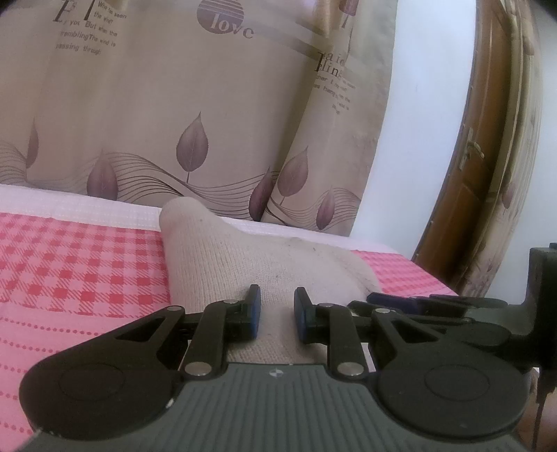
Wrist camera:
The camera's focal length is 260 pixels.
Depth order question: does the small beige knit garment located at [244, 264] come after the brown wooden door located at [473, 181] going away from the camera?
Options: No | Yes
No
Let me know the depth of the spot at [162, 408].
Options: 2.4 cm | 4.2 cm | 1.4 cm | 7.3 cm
4.2 cm
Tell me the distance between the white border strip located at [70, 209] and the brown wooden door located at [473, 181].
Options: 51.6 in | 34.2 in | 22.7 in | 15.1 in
51.6 in
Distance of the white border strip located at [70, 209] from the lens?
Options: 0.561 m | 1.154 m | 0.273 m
0.273 m
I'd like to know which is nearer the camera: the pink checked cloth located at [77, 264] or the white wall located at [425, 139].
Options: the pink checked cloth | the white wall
the pink checked cloth
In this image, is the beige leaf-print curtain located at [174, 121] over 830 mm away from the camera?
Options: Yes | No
No
